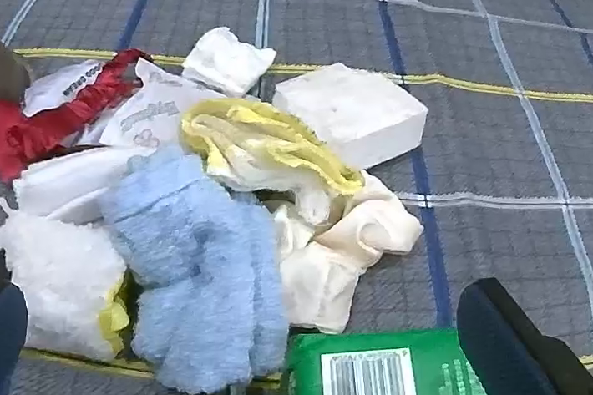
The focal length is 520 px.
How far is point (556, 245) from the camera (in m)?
0.265
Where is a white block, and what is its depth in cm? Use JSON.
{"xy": [363, 114], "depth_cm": 29.0}
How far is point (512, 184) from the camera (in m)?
0.298
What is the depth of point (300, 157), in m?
0.227
